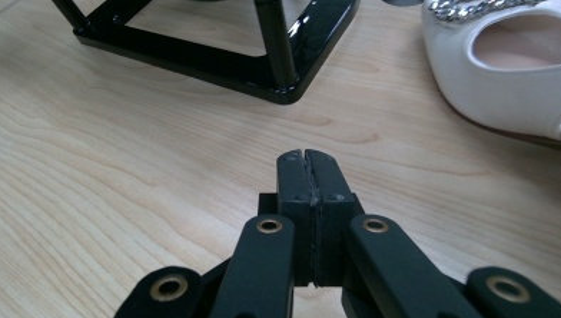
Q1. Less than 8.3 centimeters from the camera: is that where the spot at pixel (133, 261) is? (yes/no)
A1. no

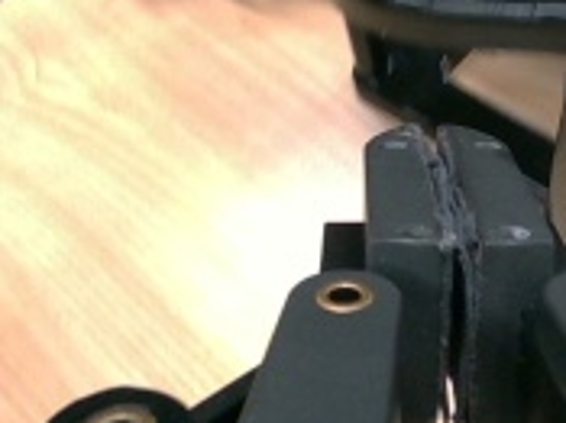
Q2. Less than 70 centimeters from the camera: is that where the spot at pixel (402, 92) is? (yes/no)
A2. yes

